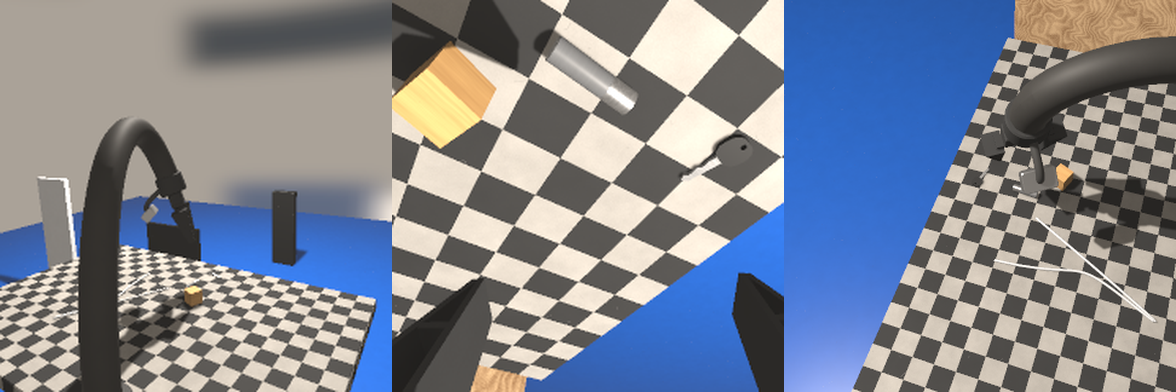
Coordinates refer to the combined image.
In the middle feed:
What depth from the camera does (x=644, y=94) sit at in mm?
209

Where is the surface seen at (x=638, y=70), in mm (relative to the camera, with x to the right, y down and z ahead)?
(28, -67, 200)

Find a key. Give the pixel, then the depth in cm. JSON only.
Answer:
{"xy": [724, 155], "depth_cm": 23.0}

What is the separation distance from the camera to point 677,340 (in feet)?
7.898

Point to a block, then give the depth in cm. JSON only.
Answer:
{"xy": [443, 97], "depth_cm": 18.4}

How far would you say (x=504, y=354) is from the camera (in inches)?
18.11

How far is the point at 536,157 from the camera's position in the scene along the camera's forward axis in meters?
0.246

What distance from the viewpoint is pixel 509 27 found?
0.191 meters

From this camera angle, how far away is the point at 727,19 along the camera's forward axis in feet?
0.586

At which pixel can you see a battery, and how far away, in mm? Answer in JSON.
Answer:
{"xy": [591, 74], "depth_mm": 190}

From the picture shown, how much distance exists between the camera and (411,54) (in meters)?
0.205

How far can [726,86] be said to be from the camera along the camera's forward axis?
7.95 inches
